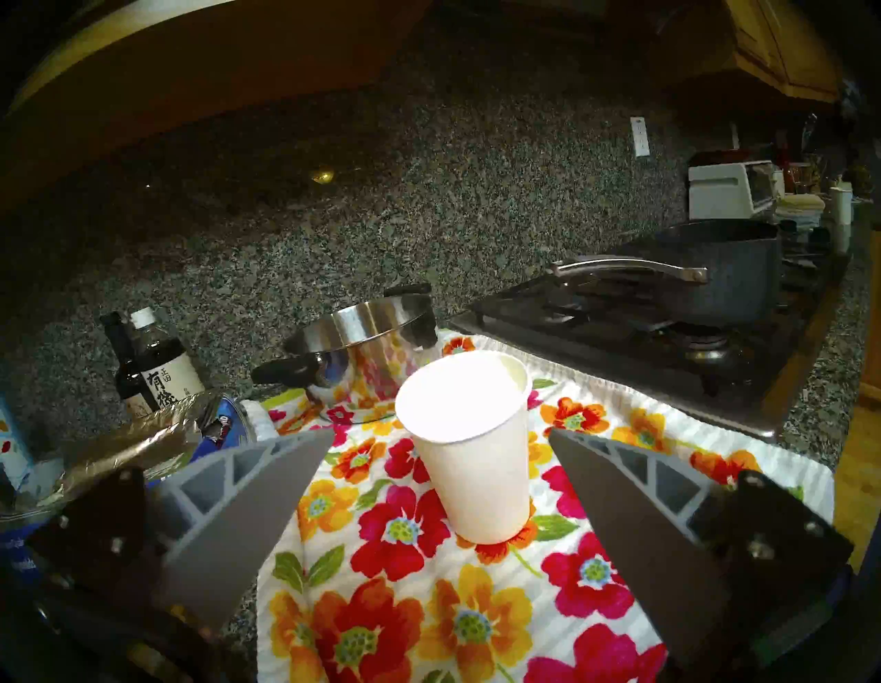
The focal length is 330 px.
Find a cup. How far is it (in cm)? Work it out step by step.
Pixel: (466, 401)
Endpoints: (461, 536), (463, 352)
Apparent span = sqrt((463 - 461)^2 + (536 - 352)^2) = 184 px
True span: about 12.4 cm
Depth = focal length * true span / apparent span = 330 * 12.4 / 184 = 22.2 cm
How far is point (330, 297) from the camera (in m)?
0.59
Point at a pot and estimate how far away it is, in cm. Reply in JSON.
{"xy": [353, 359], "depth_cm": 34.1}
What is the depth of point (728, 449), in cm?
19.6
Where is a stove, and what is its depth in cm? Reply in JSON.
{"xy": [738, 378], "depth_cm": 25.5}
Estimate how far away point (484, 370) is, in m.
0.23
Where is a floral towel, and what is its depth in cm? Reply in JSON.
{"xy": [371, 591], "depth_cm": 19.5}
